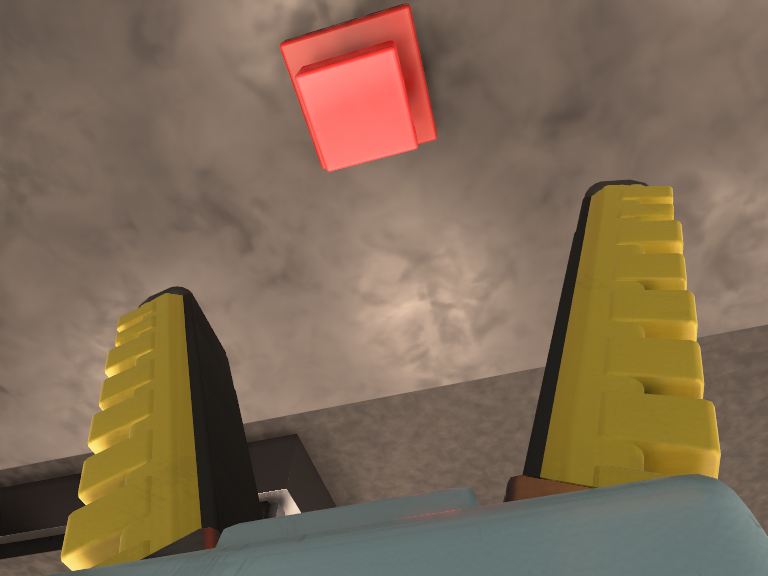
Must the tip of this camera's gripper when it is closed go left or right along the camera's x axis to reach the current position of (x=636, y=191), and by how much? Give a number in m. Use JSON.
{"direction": "right", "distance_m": 0.056}

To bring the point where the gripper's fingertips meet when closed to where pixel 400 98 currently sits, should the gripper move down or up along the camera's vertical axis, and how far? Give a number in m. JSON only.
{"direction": "up", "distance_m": 0.086}

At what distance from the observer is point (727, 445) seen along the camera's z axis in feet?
5.806

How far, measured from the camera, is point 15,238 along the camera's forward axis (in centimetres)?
33.6

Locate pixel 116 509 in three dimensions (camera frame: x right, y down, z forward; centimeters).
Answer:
(-4.0, 3.3, 7.5)

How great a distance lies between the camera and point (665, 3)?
0.258 meters

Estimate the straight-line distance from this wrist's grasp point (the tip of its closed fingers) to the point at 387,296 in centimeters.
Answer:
22.0

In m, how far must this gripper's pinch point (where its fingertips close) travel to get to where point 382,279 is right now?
0.212

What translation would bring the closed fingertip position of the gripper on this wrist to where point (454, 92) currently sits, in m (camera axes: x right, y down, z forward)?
(0.039, -0.109, 0.142)

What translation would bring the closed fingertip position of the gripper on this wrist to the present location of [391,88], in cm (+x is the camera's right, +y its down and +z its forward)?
(0.3, -9.0, 8.9)

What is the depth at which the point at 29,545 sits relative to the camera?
170.1cm

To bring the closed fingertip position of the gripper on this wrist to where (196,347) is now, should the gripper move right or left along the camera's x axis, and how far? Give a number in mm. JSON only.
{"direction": "left", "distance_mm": 44}

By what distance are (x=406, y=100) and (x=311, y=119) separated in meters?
0.046

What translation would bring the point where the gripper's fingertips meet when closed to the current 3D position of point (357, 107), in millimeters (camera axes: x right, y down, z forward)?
(-13, -83, 94)

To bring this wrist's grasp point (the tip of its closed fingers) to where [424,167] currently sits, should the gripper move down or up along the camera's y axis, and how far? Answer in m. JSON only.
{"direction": "up", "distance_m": 0.072}

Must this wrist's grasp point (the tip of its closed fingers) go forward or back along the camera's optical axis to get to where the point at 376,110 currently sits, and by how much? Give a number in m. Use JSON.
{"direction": "forward", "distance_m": 0.095}

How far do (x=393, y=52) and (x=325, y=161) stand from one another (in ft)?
0.197

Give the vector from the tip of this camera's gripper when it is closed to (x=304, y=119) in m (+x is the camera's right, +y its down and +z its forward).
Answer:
(-0.047, -0.097, 0.151)

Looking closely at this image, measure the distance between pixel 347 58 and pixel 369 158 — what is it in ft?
0.152

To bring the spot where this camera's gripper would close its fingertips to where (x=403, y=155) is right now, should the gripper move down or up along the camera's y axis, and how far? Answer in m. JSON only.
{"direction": "up", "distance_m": 0.079}
